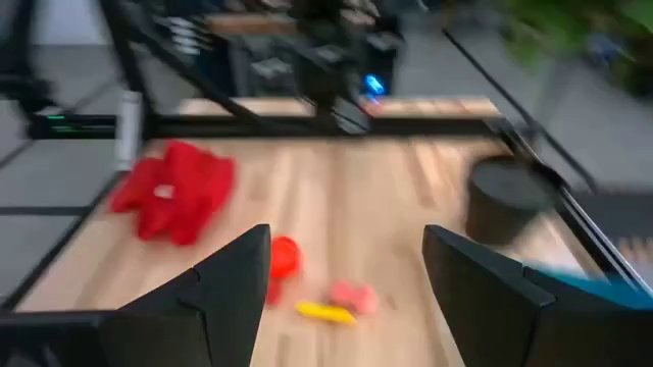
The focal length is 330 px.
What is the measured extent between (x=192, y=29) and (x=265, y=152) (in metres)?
1.27

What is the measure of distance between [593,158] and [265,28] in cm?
207.4

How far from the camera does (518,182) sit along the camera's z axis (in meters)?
0.42

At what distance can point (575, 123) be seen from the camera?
2353 millimetres

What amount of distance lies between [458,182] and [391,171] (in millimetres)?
114

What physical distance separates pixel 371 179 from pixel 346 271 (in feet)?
0.64

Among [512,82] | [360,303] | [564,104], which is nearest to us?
[360,303]

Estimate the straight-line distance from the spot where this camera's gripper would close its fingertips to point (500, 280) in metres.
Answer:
0.05

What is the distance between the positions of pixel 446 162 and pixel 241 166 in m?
0.38

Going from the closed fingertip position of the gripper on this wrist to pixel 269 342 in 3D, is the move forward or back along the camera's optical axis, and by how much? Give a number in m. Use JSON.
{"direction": "forward", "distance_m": 0.246}

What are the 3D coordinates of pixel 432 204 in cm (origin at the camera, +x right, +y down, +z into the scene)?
(17.0, 3.5, 52.3)

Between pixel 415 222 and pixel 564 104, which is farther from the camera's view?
pixel 564 104

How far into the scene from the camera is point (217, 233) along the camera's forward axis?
479 millimetres

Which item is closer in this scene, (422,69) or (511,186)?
(511,186)

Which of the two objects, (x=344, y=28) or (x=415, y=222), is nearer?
(x=344, y=28)

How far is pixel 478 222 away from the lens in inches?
17.18

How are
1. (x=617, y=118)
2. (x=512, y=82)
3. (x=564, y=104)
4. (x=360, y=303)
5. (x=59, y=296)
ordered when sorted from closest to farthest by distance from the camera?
(x=360, y=303) < (x=59, y=296) < (x=617, y=118) < (x=564, y=104) < (x=512, y=82)

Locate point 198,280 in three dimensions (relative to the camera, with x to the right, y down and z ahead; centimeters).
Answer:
(-2.6, 2.0, 6.7)

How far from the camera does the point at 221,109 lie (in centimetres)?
74.9

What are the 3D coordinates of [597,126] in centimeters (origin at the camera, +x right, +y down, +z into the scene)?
(193.1, -39.0, 231.8)

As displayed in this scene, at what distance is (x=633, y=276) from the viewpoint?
393 millimetres

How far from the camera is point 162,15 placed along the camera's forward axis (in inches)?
61.69

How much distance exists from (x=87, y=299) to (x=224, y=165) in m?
0.25

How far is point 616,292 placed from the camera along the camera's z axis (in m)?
0.33

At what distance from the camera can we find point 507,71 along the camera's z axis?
3.15 m

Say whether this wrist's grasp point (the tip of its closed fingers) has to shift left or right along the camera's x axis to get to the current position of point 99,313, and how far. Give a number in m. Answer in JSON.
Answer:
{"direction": "left", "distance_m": 0.034}

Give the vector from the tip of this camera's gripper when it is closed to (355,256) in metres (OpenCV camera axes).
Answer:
(0.032, 0.081, 0.336)
